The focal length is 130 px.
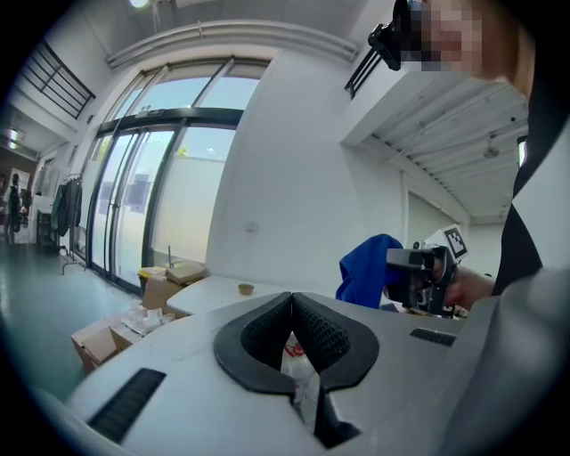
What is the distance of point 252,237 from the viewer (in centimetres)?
118.0

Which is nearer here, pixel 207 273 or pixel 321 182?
pixel 207 273

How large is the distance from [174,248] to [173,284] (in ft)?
2.582

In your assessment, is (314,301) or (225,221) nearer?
(314,301)

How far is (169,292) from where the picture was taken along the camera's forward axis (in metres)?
0.699

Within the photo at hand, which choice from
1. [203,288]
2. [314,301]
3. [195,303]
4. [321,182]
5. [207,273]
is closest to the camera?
[314,301]

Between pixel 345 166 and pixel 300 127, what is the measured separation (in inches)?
25.87

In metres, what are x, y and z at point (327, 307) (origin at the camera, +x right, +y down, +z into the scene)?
(0.026, 0.054, 0.079)

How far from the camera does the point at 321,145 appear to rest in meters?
1.328

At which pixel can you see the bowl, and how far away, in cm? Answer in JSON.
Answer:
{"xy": [245, 289], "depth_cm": 84.4}

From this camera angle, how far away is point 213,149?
1.445m

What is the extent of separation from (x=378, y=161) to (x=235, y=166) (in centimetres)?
171.7

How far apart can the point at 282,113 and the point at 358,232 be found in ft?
5.207

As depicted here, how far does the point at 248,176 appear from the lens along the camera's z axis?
1193 mm

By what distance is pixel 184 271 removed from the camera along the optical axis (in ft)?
2.891

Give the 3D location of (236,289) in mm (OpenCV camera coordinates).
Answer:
(-381, 474, 907)

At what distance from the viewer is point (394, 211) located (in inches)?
58.12

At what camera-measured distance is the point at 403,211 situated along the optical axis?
1505 mm
